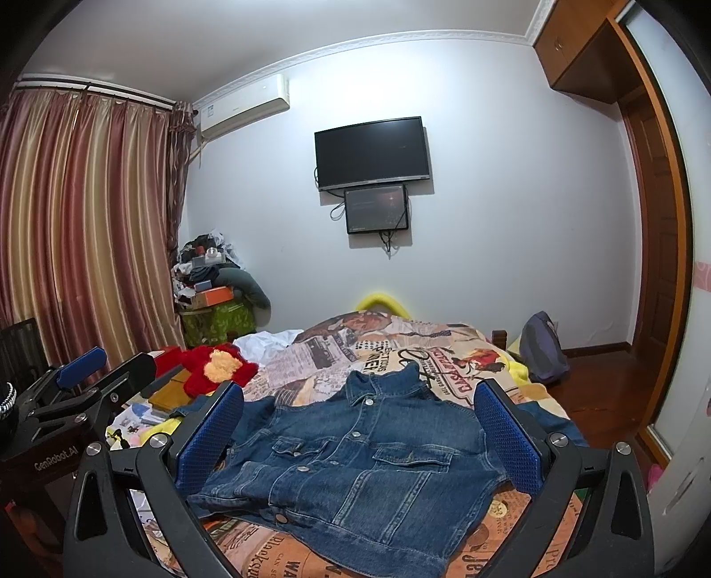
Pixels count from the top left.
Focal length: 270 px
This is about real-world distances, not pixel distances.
Q1. What's the length of the vector from the spot at pixel <139, 349> to the spot at pixel <540, 442>? A rough figure will do. Spell it out.
A1. two thousand one hundred eight millimetres

Q2. From this vantage point, how far off is the grey backpack at <542, 347>? A rough figure will do. Spell it out.
A2. one thousand four hundred twenty millimetres

Q3. Depth reading at the spot at pixel <139, 349>? A rough figure will do. Spell it out.
A3. one thousand four hundred thirty-one millimetres

